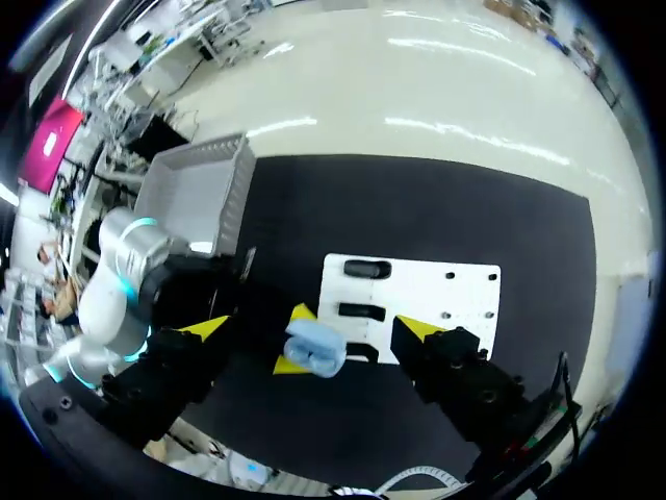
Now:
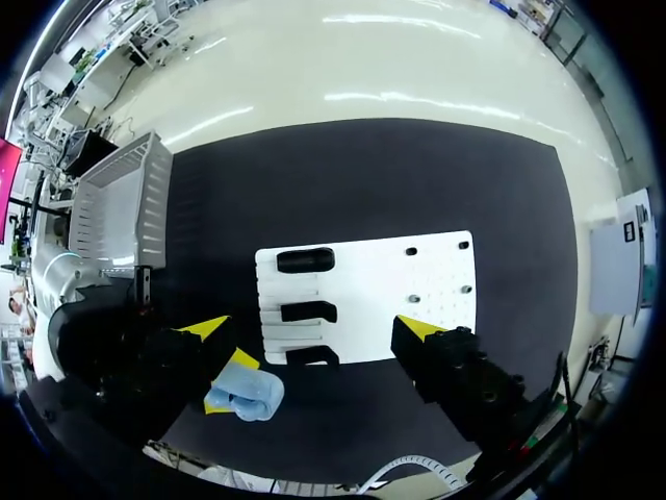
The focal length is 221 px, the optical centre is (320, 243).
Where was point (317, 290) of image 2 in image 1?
[371, 295]
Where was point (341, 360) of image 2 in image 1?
[380, 360]
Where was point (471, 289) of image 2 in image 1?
[493, 315]
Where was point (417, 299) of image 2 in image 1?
[448, 316]
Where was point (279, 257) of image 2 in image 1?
[347, 263]
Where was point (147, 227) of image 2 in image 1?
[227, 216]
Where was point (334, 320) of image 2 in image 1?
[382, 320]
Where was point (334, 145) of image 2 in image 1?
[401, 178]
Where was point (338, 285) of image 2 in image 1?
[389, 294]
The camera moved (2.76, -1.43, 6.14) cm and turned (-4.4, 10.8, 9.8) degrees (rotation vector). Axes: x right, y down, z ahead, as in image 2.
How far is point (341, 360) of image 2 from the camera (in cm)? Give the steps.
Same point in image 1: (380, 360)
Lens distortion: too large to triangulate
Depth ≈ 25.5 cm
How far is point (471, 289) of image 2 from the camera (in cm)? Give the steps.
Same point in image 1: (493, 315)
Lens distortion: too large to triangulate
Depth ≈ 24.1 cm
